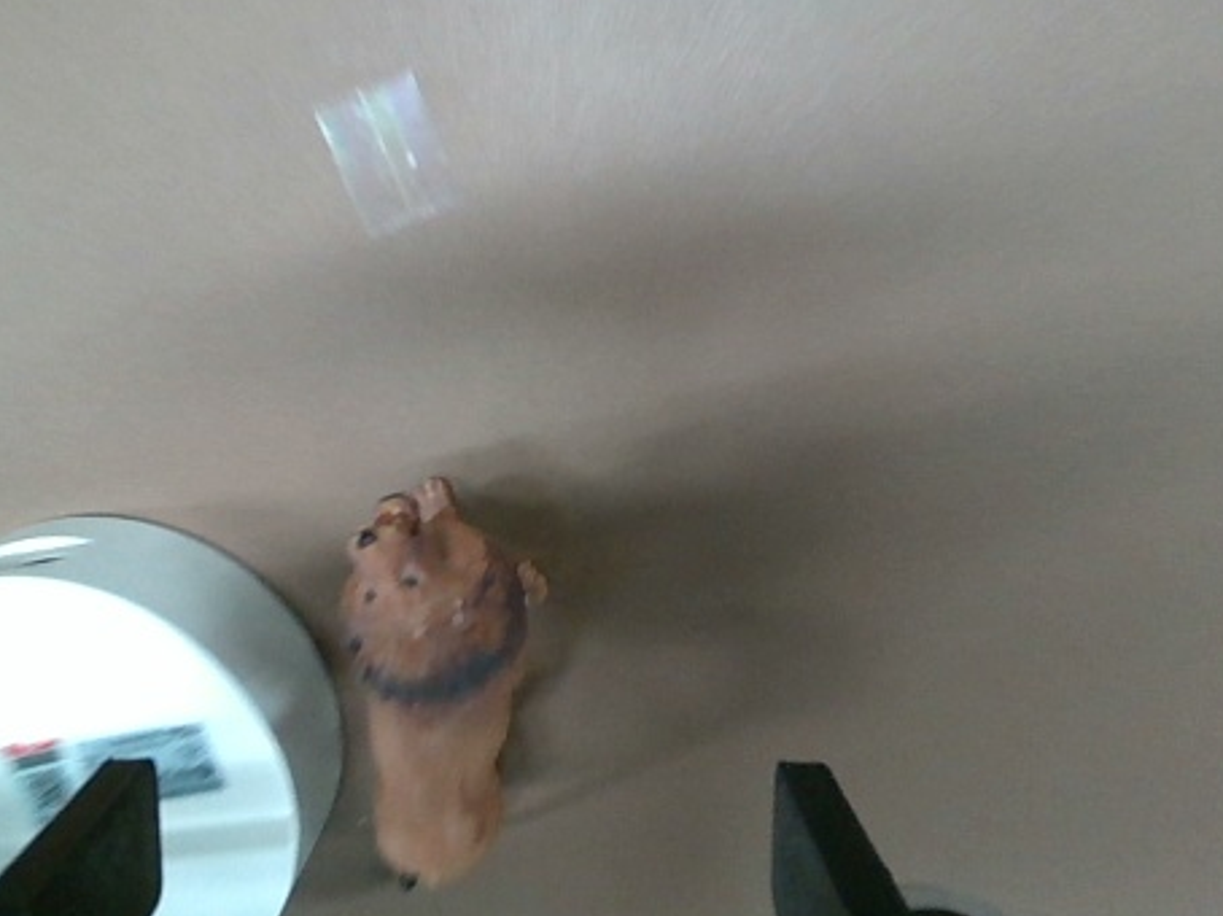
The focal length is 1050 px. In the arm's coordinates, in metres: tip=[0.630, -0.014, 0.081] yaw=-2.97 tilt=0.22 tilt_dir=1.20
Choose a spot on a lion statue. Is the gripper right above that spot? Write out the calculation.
Lion statue: at (440, 707)
Going straight down, the gripper lands at: (497, 688)
Error right in the picture ≈ -0.009 m
Error up in the picture ≈ -0.001 m
Picture right, in the arm's axes = (cos(yaw), sin(yaw)) = (cos(-2.97), sin(-2.97)) = (-0.985, -0.171)
Picture up, in the arm's axes = (-sin(yaw), cos(yaw)) = (0.171, -0.985)
Move = error right × picture right + error up × picture up = -0.009 × (-0.985, -0.171) + (-0.001) × (0.171, -0.985) = (0.009, 0.003) m
New position = tip + move = (0.630, -0.014) + (0.009, 0.003) = (0.639, -0.011) m
Length of the move = √(0.009² + 0.003²) = 0.009 m
Lined up (within 0.02 m)? 0.009 < 0.02, so yes
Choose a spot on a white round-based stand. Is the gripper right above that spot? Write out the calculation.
White round-based stand: at (74, 744)
Going straight down, the gripper lands at: (497, 688)
Error right in the picture ≈ -0.106 m
Error up in the picture ≈ -0.040 m
Picture right, in the arm's axes = (cos(yaw), sin(yaw)) = (cos(-2.97), sin(-2.97)) = (-0.985, -0.171)
Picture up, in the arm's axes = (-sin(yaw), cos(yaw)) = (0.171, -0.985)
Move = error right × picture right + error up × picture up = -0.106 × (-0.985, -0.171) + (-0.040) × (0.171, -0.985) = (0.098, 0.058) m
New position = tip + move = (0.630, -0.014) + (0.098, 0.058) = (0.728, 0.044) m
Length of the move = √(0.098² + 0.058²) = 0.114 m
Lined up (within 0.02 m)? 0.114 ≥ 0.02, so no
